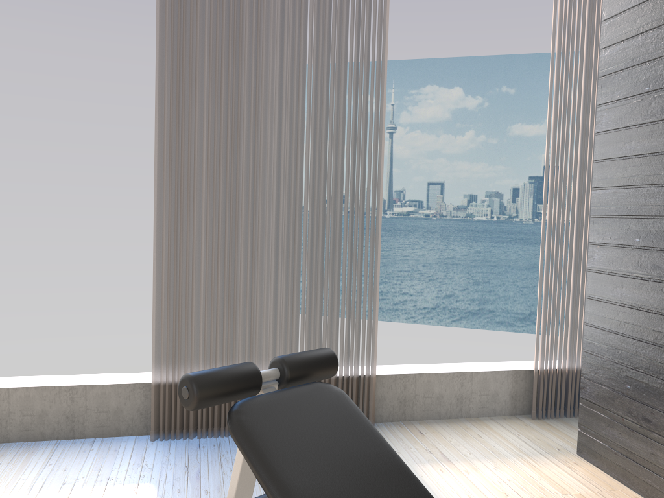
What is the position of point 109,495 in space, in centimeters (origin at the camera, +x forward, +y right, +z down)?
(222, -86, 95)

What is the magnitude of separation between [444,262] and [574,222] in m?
29.0

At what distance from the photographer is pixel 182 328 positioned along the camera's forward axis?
275 centimetres

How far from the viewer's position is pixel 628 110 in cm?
245

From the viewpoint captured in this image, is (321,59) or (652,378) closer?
(652,378)

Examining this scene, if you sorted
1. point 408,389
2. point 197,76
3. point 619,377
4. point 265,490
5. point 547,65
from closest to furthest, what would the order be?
1. point 265,490
2. point 619,377
3. point 197,76
4. point 408,389
5. point 547,65

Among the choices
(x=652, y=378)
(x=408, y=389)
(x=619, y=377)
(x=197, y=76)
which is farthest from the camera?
(x=408, y=389)

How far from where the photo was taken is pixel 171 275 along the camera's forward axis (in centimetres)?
272

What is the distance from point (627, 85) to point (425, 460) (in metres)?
1.87

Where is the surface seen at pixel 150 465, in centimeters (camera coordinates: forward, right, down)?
(248, -78, 94)

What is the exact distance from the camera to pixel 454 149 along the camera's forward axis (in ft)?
103

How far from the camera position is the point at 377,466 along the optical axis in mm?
1259

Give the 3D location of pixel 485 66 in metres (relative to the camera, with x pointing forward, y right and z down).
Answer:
(30.63, 8.17, -9.72)

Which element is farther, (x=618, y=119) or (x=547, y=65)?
(x=547, y=65)

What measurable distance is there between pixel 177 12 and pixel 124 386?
5.83 feet

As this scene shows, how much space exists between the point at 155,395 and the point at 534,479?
1754mm

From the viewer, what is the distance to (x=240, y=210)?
2792 mm

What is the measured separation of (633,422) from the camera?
94.1 inches

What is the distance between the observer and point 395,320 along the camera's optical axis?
107ft

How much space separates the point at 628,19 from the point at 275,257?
1.89 m

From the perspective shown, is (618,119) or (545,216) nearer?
(618,119)

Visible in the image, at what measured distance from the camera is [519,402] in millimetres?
3264

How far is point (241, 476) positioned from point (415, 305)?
3140 cm
